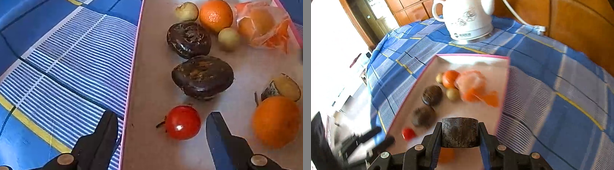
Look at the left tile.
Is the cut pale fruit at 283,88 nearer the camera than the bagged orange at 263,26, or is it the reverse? The cut pale fruit.
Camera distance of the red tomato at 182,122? 15.1 centimeters.
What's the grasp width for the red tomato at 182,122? 2.6 centimeters.
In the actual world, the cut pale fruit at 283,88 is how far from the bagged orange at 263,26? 7.2 centimeters.
